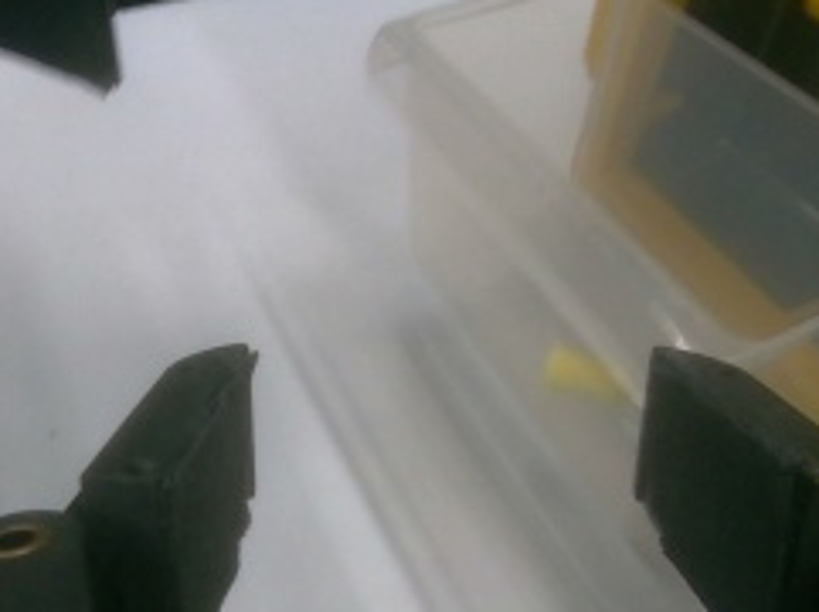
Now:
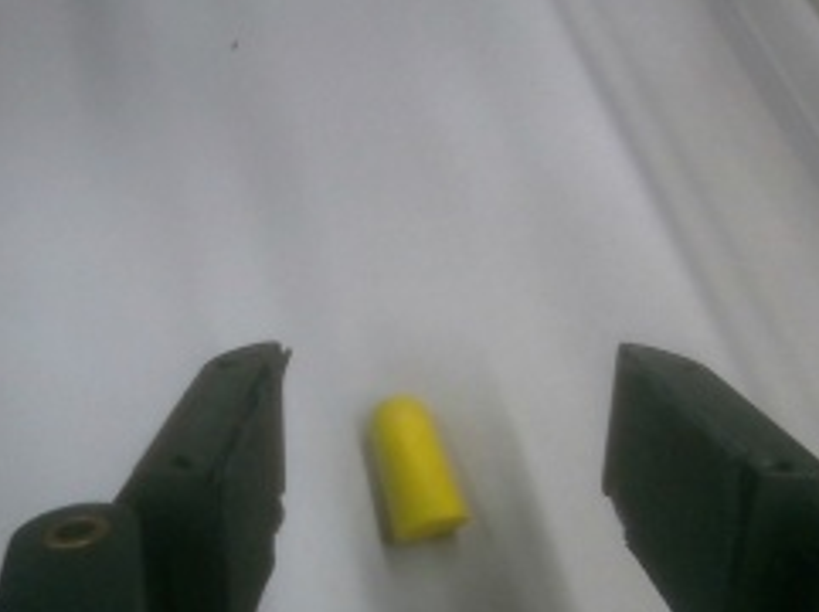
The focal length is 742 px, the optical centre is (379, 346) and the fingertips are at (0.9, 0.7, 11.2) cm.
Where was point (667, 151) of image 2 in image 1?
[381, 469]
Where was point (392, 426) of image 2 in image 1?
out of view
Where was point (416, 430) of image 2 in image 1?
out of view
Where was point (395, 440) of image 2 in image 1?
out of view
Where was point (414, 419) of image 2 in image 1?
out of view
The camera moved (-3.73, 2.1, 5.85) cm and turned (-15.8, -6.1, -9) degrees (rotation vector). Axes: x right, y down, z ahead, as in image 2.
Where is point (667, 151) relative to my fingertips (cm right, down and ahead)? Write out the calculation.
Same point in image 1: (381, 469)
Lens distortion: small
With the camera's turn undone = (381, 469) rotated by (15.8, 6.1, 9) degrees = (457, 269)
Parallax in x = 457 - 667 = -210 px
Pixels from centre = 457 - 379 = 78 px
Depth = (focal length · move right - pixels from centre · move ahead) / parallax = (742 · (-3.73) - 78 · 5.85) / (-210) = (-2767.66 - 456.3) / (-210) = -3223.96 / (-210) = 15.4 cm
Right of the camera = (x - centre x) · depth / focal length = (667 - 379) · 15.4 / 742 = 6.0 cm
Down from the camera = (y - centre y) · depth / focal length = (151 - 346) · 15.4 / 742 = -4.0 cm
From the fingertips = (right, down, depth) - fingertips = (6.0, -4.0, 15.4) - (0.9, 0.7, 11.2) = (5.1, -4.7, 4.2) cm
Would the fingertips close on that exact spot? no
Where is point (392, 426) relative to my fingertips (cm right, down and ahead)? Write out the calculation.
Same point in image 1: out of view, so can't triangulate
Depth ≈ 12.7 cm
Right of the camera = (x - centre x) · depth / focal length = (392 - 379) · 12.7 / 742 = 0.2 cm
Down from the camera = (y - centre y) · depth / focal length = (426 - 346) · 12.7 / 742 = 1.4 cm
From the fingertips = (right, down, depth) - fingertips = (0.2, 1.4, 12.7) - (0.9, 0.7, 11.2) = (-0.7, 0.7, 1.5) cm
Would the fingertips close on that exact spot? maybe
